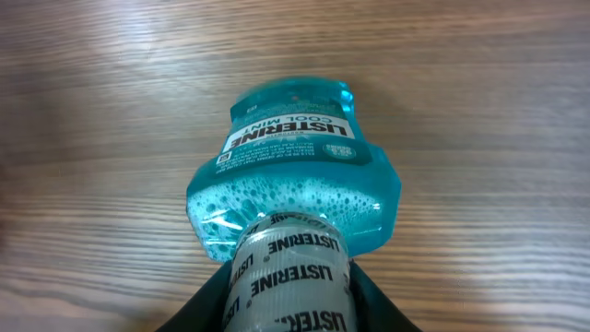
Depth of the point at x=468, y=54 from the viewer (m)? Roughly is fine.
approximately 0.21m
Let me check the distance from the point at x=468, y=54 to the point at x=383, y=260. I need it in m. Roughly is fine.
approximately 0.18m
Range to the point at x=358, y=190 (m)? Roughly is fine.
approximately 0.09m
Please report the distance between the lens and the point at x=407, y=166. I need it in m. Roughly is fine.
approximately 0.24m
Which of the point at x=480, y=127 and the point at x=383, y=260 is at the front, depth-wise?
the point at x=480, y=127
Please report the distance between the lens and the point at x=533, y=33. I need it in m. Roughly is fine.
approximately 0.20m
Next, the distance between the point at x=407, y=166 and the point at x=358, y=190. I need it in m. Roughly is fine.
approximately 0.17m
